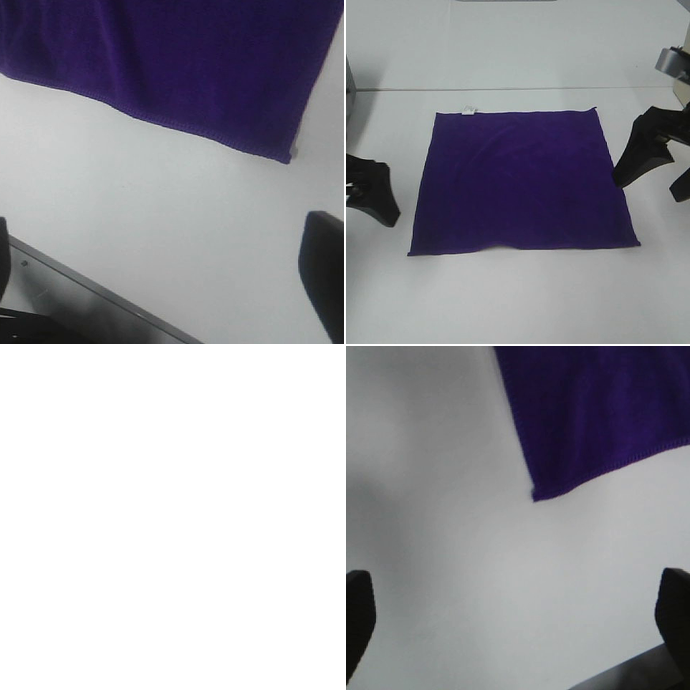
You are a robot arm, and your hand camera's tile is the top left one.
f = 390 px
Prompt: From the hand camera, give the towel at [137, 36]'s vertical offset from the gripper centerline.
(A) up: 4 centimeters
(B) down: 4 centimeters
Response: (A)

Prompt: Tell me the distance from the viewpoint to the towel at [137, 36].
(A) 26 centimeters
(B) 6 centimeters
(C) 3 centimeters
(D) 12 centimeters
Response: (A)

